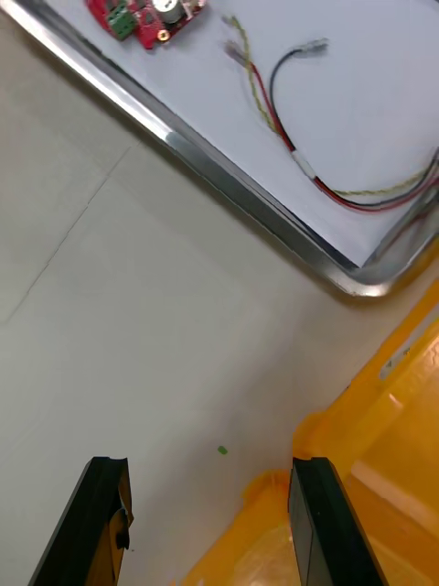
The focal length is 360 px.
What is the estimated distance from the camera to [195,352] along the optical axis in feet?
0.886

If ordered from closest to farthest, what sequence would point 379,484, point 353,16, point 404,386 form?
point 404,386 < point 353,16 < point 379,484

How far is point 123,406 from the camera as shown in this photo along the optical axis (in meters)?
0.276

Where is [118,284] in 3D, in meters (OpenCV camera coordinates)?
(-0.068, -0.006, 0.263)

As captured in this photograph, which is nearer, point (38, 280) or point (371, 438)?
point (371, 438)

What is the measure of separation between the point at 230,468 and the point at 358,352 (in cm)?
13.4

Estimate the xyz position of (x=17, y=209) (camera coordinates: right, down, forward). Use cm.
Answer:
(-13.8, -6.0, 25.6)

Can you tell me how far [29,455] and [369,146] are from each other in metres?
0.344

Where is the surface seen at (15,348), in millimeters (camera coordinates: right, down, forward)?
(-148, 42, 270)

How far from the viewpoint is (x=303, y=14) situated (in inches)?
9.46

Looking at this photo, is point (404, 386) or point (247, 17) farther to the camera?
point (247, 17)

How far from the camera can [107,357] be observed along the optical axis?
0.271 m

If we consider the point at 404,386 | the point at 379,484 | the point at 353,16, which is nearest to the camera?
the point at 404,386

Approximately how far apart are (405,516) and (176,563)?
18.9cm

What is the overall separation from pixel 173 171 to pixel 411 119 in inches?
6.66

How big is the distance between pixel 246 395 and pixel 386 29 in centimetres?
27.2

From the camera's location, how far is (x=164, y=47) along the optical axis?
244mm

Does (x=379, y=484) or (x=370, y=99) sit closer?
(x=370, y=99)

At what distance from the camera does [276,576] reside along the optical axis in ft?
0.743

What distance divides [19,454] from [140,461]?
0.095 meters

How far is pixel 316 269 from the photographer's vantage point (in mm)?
250

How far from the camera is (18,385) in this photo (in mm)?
274

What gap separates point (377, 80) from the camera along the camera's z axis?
24.5 centimetres
